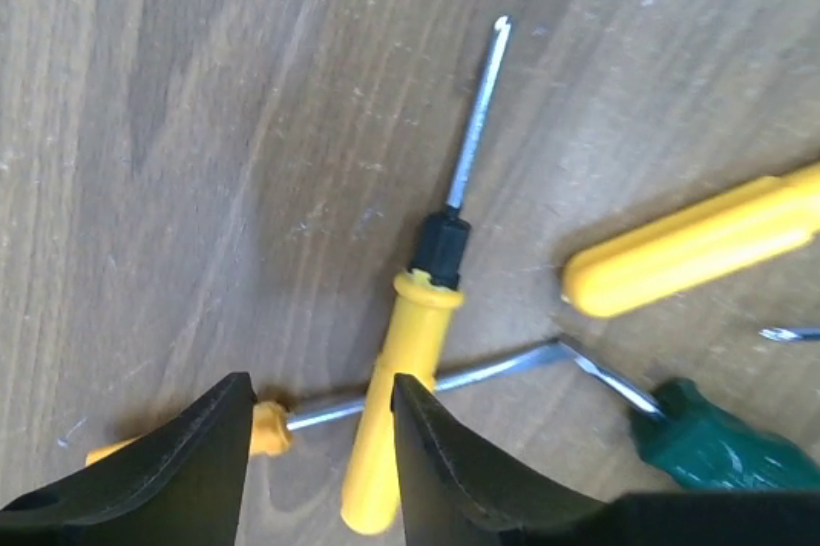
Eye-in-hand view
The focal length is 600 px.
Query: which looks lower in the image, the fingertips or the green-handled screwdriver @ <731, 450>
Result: The green-handled screwdriver @ <731, 450>.
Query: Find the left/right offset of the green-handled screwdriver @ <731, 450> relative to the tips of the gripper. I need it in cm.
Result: Right by 11.2 centimetres.
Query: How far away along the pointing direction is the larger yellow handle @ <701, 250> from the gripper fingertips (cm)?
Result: Roughly 2.3 centimetres.
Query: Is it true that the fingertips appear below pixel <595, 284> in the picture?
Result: Yes.
